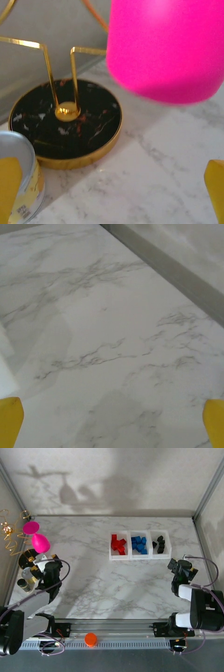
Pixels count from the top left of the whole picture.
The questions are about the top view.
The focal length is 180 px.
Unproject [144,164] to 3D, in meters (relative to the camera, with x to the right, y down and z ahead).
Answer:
(0.042, 0.067, 0.232)

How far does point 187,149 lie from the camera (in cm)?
25.3

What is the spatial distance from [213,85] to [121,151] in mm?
158

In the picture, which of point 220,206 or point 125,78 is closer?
point 220,206

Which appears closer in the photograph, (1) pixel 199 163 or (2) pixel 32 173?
(2) pixel 32 173

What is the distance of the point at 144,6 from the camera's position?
87mm

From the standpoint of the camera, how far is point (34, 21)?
29.4 centimetres

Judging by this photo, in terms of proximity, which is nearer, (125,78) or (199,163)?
(125,78)

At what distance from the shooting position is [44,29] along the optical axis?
0.316 metres

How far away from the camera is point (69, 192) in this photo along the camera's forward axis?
0.200 metres

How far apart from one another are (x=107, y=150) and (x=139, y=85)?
0.140 meters

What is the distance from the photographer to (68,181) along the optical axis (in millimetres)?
208

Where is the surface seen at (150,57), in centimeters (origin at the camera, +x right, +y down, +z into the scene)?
(2.0, -2.9, 9.8)

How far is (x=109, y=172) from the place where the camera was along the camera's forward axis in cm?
22.1

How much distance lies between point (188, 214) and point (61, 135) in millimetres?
168

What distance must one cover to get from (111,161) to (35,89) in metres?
0.156

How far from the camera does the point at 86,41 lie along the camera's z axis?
41.2 centimetres
